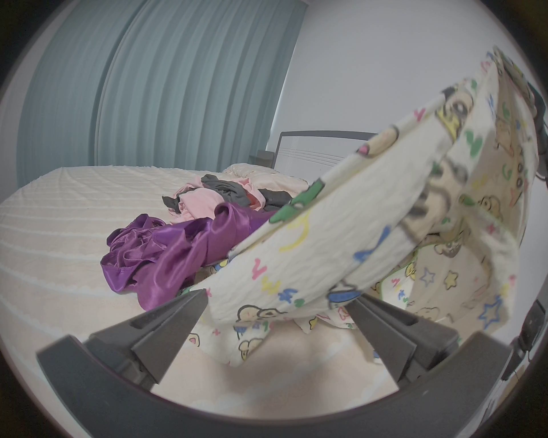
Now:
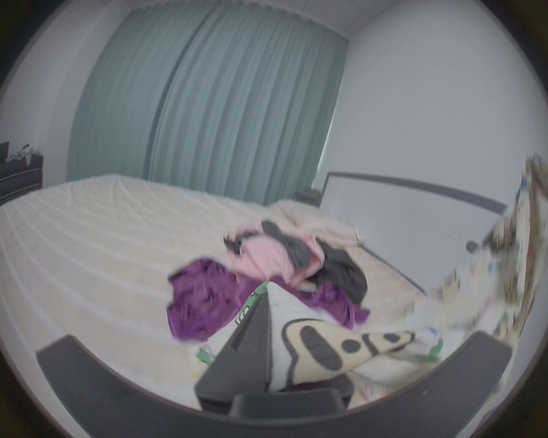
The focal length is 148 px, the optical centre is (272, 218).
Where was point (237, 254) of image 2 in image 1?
[178, 211]
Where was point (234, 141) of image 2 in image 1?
[180, 109]
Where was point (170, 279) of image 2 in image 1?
[109, 241]
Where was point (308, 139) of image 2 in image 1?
[259, 101]
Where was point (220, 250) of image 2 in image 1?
[161, 211]
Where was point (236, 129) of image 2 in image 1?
[181, 96]
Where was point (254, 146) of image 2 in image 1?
[202, 112]
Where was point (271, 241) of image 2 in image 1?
[207, 190]
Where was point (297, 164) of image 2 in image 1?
[249, 127]
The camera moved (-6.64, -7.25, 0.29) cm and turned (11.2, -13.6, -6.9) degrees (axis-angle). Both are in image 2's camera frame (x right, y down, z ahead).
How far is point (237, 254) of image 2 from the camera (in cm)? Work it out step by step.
Match in image 1: (178, 211)
Lens distortion: too large to triangulate
Depth: about 41.2 cm
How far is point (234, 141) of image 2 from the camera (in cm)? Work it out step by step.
Match in image 1: (180, 109)
Lens distortion: too large to triangulate
Depth: about 132.4 cm
